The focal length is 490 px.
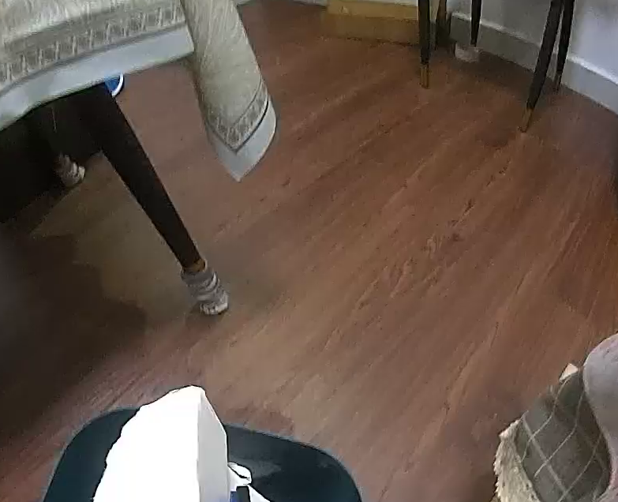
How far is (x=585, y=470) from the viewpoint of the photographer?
0.284 metres

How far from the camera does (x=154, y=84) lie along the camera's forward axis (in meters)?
1.351

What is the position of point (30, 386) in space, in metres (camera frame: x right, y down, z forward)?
(-0.430, 0.195, 0.640)

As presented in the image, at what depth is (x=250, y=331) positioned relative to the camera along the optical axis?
27.92 inches

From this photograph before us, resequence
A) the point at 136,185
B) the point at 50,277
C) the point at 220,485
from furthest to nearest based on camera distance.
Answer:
the point at 50,277
the point at 136,185
the point at 220,485

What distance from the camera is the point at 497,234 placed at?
33.83 inches

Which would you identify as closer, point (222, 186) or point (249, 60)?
point (249, 60)

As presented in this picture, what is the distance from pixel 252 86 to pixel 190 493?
1.336 ft

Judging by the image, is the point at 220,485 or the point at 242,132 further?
the point at 242,132

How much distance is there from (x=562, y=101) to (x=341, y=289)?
1054 millimetres

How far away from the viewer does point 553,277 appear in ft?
2.598

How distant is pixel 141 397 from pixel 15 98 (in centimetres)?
45.8

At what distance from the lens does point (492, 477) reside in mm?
547

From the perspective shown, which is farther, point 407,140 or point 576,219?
point 407,140

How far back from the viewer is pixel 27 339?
0.702 metres

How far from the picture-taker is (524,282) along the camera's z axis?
2.555ft

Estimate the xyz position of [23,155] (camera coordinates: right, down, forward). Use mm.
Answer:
(-582, -237, 893)

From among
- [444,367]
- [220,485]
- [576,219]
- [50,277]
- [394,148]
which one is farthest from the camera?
[394,148]

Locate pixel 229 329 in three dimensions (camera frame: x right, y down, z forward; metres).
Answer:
(-0.119, 0.117, 0.710)

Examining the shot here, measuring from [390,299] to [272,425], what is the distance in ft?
0.899

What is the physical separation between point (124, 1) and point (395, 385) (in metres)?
0.557

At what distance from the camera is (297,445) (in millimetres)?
299

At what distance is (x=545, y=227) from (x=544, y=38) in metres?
0.484
